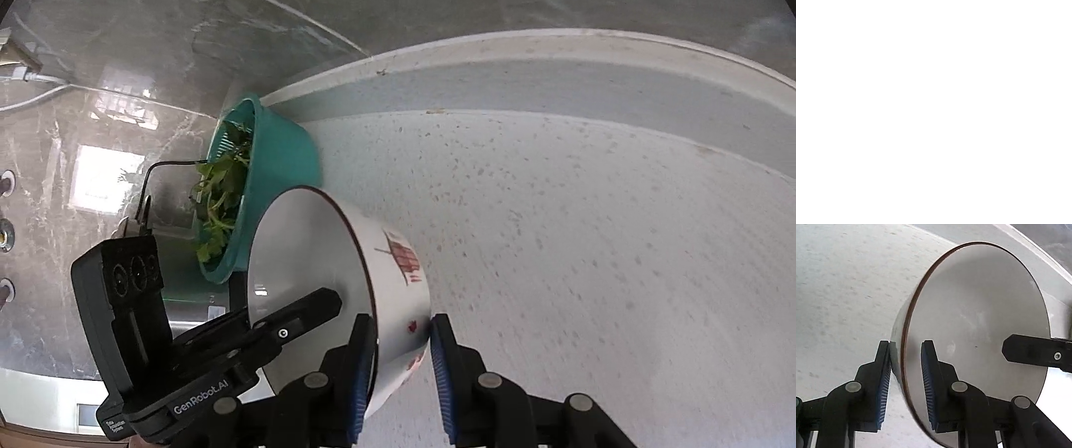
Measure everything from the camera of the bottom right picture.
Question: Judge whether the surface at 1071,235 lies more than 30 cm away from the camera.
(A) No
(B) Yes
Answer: (A) No

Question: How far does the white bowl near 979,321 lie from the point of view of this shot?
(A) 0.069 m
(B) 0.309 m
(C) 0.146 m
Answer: (C) 0.146 m

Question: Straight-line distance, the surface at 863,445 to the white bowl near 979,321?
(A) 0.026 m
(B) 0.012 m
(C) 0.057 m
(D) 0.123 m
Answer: (D) 0.123 m

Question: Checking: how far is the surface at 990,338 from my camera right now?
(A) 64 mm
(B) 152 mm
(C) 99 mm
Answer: (B) 152 mm

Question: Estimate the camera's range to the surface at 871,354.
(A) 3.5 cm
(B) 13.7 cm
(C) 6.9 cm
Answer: (B) 13.7 cm

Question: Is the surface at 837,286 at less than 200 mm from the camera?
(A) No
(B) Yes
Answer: (B) Yes

